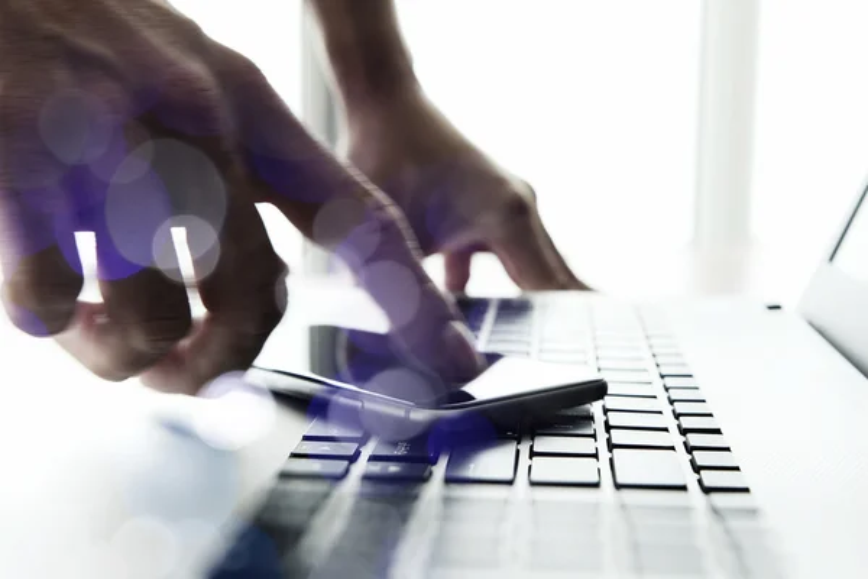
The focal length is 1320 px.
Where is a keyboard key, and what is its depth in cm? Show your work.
Position in the image: (647, 469)
Opposite edges: (612, 465), (683, 474)
Size in pixels = √((683 - 612)² + (474 - 465)²) = 72 px
True size ≈ 1.5 cm
Depth = focal length · true size / size in pixels = 1320 · 1.5 / 72 = 27.5 cm
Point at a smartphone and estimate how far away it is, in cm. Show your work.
Position in the image: (417, 390)
Opposite edges: (252, 369), (602, 395)
Size in pixels = √((602 - 252)² + (395 - 369)²) = 351 px
True size ≈ 8.8 cm
Depth = focal length · true size / size in pixels = 1320 · 8.8 / 351 = 33.1 cm
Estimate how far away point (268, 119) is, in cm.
36.2
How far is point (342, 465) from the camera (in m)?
0.288
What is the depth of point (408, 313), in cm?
35.6
